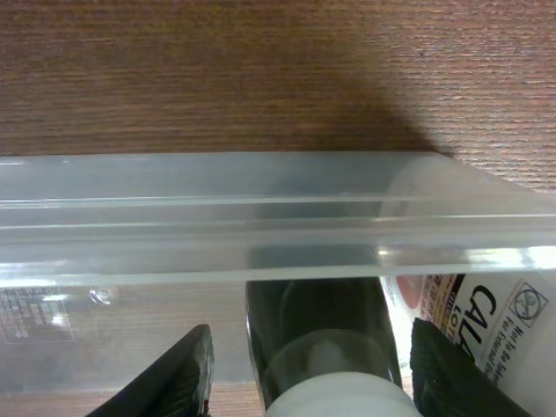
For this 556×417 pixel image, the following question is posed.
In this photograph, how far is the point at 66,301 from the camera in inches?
6.56

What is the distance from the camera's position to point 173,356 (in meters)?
0.076

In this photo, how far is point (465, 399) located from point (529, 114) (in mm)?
122

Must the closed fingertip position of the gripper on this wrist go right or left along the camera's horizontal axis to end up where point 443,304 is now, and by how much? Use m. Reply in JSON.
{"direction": "right", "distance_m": 0.037}

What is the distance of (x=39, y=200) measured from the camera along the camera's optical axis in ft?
0.492

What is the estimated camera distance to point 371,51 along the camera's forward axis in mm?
132

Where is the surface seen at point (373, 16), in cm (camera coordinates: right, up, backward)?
(3.3, 6.7, -12.8)

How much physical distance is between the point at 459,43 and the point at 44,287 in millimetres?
192

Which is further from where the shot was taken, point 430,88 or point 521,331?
point 430,88

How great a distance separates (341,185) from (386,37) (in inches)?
2.19

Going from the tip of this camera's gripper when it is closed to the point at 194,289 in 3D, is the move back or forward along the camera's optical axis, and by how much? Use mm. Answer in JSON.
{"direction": "forward", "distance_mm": 70}

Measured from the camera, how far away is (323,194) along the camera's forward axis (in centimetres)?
14.8

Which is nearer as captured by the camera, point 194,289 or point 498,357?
point 498,357

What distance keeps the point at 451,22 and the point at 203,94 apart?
0.092 m

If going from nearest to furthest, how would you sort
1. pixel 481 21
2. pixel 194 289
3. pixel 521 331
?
pixel 521 331
pixel 481 21
pixel 194 289

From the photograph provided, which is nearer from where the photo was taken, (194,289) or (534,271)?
(534,271)

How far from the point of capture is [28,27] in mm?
129

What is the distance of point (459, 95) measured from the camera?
137 millimetres

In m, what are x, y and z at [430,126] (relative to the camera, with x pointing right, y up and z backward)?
(0.059, 0.031, -0.141)

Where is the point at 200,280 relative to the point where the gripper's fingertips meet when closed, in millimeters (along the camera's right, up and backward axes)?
(-37, 4, -64)

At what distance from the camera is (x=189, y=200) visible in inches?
5.89

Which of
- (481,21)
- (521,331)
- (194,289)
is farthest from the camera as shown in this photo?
(194,289)

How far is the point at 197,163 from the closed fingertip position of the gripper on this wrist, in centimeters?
8.0

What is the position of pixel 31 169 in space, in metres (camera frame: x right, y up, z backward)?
(-0.092, 0.015, -0.145)

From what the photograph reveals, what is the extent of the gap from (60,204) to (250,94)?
86 millimetres

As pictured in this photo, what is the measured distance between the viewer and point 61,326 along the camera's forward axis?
0.171 metres
